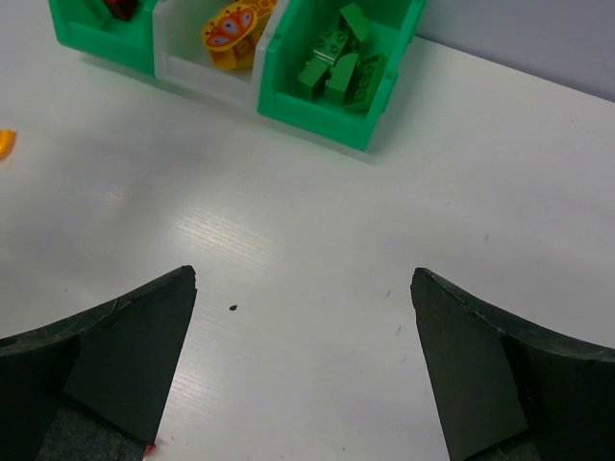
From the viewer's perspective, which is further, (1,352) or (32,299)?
(32,299)

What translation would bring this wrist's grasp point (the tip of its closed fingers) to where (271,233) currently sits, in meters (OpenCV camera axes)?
(-0.041, -0.013, 0.249)

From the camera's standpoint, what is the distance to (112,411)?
90 mm

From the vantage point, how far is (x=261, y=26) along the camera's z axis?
414mm

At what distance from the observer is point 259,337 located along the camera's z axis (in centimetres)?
37.6

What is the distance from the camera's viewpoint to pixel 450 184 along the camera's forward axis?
407 millimetres

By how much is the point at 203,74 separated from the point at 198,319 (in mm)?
252

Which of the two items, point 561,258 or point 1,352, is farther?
point 561,258

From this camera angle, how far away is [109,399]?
0.089 m

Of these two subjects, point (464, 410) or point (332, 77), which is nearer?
point (464, 410)

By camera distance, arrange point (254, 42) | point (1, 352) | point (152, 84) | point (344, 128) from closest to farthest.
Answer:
point (1, 352) → point (344, 128) → point (254, 42) → point (152, 84)

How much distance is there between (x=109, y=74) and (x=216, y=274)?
0.893ft

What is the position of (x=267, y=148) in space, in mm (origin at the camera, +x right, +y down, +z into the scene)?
(-53, -89, 418)

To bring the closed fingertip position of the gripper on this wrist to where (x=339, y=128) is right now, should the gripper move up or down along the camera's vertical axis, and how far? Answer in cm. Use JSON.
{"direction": "up", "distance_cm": 12.0}

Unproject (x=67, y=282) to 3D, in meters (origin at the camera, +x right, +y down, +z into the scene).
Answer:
(-0.258, 0.057, 0.389)

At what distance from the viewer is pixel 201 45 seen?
1.443ft

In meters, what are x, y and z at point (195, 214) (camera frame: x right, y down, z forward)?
(-0.128, -0.015, 0.403)

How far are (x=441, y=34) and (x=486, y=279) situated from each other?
284mm

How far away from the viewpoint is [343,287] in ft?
1.264

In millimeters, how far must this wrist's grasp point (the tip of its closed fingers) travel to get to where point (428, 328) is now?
51

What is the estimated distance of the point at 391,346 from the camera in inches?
14.70

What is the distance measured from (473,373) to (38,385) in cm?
9.1

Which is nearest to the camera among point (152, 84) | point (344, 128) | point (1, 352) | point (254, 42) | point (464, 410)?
point (1, 352)

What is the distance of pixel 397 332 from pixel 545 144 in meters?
0.266

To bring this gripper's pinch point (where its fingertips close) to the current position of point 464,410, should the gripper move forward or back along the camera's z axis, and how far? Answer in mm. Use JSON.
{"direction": "back", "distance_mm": 54}

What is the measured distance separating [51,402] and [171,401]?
1.105 feet

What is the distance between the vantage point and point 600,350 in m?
0.071
